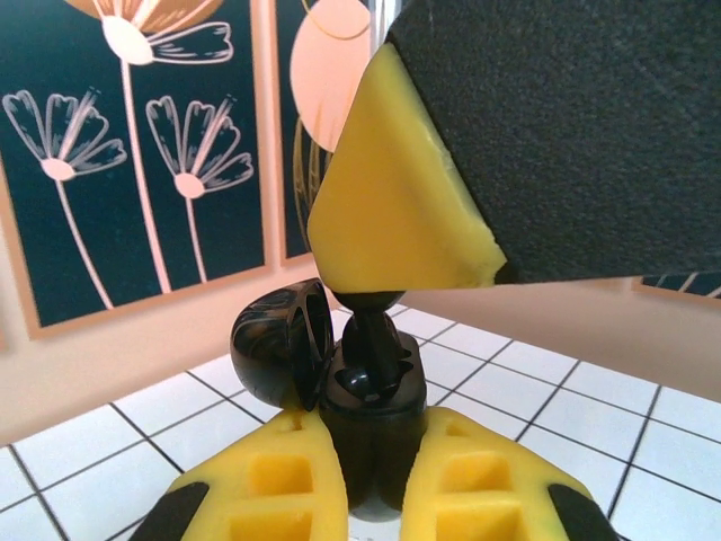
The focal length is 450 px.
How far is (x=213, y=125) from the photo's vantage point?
0.585 m

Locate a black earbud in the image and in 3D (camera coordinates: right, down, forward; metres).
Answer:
[366,327], at (0.002, 0.011, 0.086)

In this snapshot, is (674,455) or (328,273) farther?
(674,455)

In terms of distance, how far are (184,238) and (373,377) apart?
1.816ft

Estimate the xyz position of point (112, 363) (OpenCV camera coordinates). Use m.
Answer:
(-0.302, 0.111, 0.542)

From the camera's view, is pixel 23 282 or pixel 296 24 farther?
pixel 296 24

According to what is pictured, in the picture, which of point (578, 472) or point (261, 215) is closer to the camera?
point (578, 472)

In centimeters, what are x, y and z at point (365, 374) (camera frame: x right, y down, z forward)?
(0.1, 2.0, 8.8)

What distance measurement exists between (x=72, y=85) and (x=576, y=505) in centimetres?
55.9

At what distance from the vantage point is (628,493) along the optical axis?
15.96 inches

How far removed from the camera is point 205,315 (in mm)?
632

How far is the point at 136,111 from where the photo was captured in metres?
0.509

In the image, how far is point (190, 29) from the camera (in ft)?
1.761

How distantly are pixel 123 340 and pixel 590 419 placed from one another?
566mm

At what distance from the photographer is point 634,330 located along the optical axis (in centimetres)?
64.5

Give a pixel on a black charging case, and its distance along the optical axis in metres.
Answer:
[377,406], 0.082 metres

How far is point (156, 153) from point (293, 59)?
0.865 ft

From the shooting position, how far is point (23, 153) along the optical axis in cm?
43.5

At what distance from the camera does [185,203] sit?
0.577 meters
